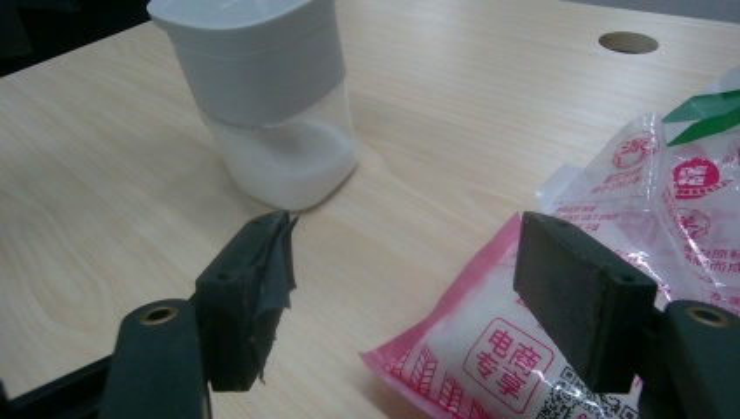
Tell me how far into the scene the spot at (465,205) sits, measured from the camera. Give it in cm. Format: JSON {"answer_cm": 23.0}
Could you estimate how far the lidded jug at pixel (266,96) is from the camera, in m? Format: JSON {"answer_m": 0.179}
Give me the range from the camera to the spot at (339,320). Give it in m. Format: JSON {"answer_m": 0.185}
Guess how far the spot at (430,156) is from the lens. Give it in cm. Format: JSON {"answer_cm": 26.4}
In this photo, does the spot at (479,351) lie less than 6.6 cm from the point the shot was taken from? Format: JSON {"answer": false}
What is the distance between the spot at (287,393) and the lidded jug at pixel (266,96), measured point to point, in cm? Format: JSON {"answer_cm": 13.4}
